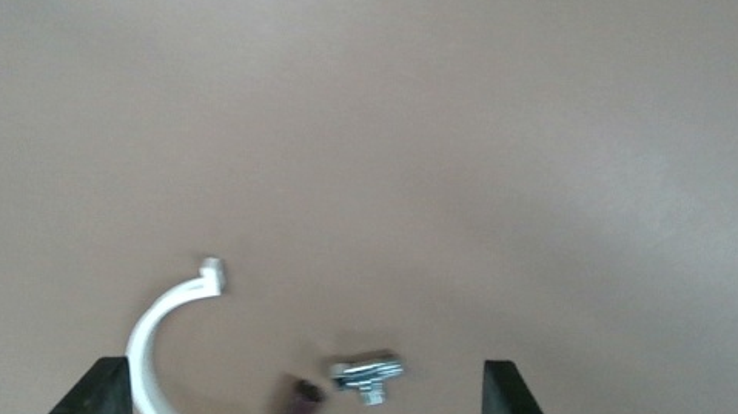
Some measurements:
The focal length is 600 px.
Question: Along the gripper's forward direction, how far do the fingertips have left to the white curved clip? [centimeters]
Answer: 35.4 cm

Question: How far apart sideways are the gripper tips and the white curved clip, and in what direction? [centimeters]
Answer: Left by 16.3 cm

